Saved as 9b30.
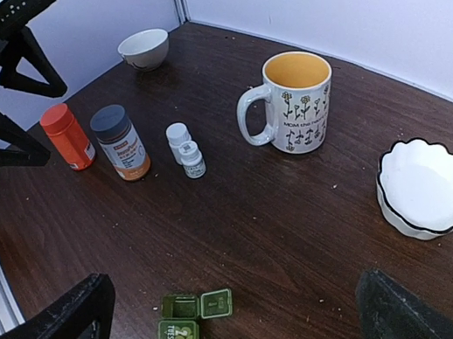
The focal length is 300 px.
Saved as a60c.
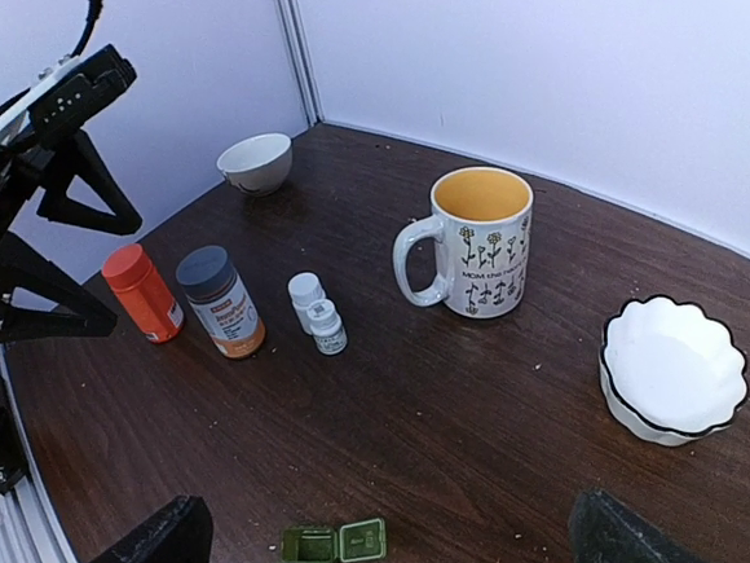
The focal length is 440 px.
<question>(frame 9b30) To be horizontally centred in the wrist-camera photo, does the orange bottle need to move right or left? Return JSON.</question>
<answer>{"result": "right"}</answer>
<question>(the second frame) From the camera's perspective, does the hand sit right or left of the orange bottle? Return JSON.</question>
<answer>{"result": "right"}</answer>
